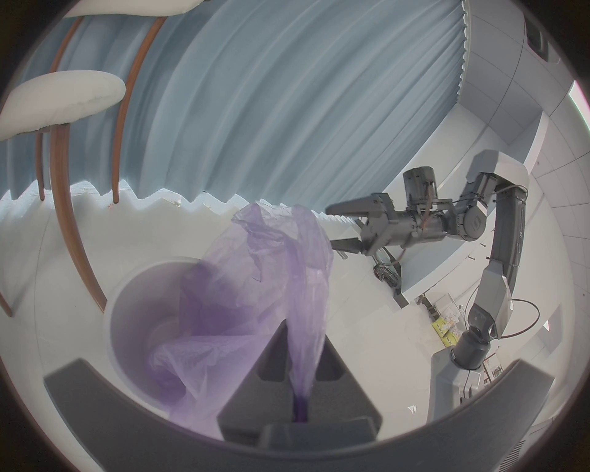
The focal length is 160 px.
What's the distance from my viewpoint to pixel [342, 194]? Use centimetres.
~156.8 cm
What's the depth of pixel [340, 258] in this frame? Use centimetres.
~119.9 cm
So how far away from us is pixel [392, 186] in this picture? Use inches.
~89.0 in
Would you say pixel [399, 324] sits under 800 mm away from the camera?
no
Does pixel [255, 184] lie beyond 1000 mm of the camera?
no
